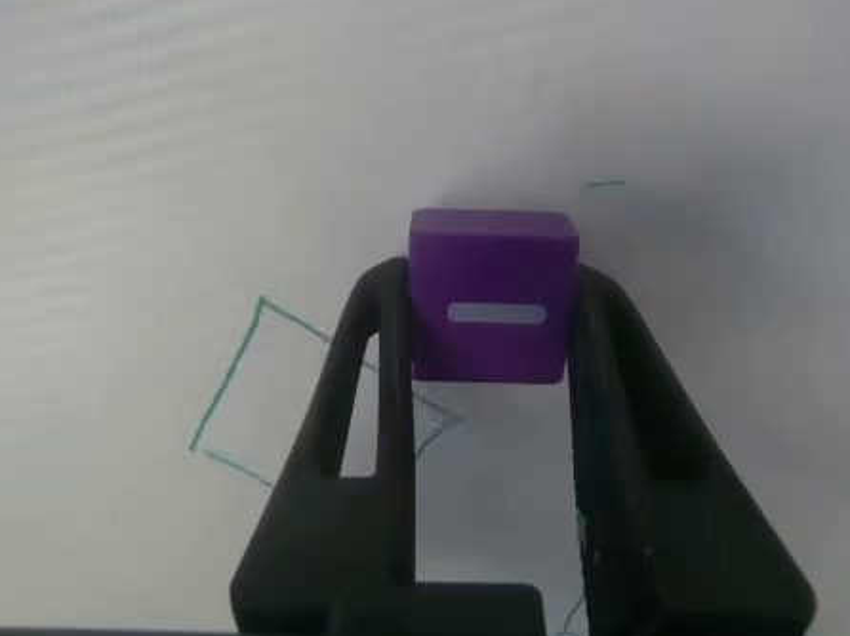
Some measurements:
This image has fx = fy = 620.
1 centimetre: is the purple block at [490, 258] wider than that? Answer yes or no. Yes
